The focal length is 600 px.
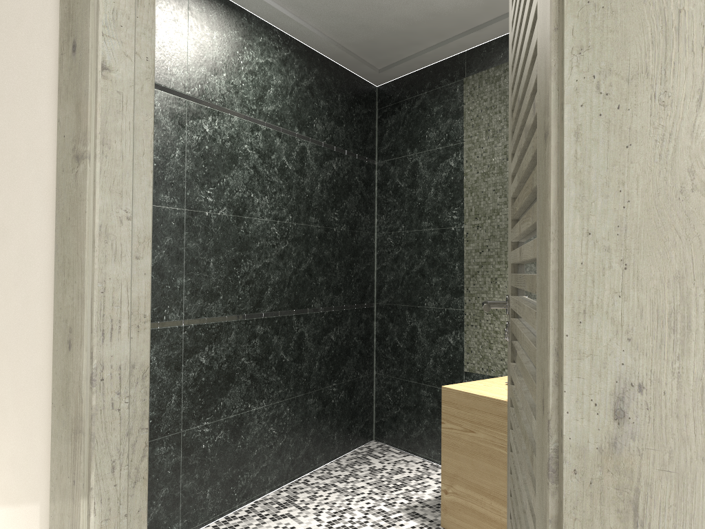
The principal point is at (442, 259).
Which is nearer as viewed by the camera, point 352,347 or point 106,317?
point 106,317

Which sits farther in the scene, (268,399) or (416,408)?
(416,408)

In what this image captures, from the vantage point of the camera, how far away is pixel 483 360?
3819mm

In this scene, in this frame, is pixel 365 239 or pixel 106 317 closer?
pixel 106 317

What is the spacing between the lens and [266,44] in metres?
3.56

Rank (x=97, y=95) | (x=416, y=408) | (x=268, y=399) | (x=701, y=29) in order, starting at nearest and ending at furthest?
(x=701, y=29) < (x=97, y=95) < (x=268, y=399) < (x=416, y=408)

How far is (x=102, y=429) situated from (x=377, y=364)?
337 centimetres

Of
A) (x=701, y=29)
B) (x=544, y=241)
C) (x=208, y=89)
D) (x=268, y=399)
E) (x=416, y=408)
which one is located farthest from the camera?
(x=416, y=408)

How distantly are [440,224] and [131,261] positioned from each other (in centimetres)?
283

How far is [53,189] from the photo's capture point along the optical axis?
150 cm

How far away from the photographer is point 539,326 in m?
1.02

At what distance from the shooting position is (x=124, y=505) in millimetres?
1429

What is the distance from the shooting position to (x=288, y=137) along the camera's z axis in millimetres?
3749

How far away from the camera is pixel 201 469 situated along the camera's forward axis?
309 cm

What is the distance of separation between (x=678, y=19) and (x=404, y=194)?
3.85m

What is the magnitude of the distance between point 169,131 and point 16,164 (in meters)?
1.35

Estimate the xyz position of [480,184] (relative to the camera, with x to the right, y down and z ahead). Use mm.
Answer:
(242, -487, 3870)

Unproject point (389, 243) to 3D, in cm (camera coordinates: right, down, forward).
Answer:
(-41, -13, 463)

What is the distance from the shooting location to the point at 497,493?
282cm

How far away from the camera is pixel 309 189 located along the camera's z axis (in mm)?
3956

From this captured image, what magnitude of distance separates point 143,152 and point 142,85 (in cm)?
17

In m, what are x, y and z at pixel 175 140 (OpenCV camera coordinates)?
(-1.30, -0.58, 2.94)

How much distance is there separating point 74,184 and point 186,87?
1773 mm
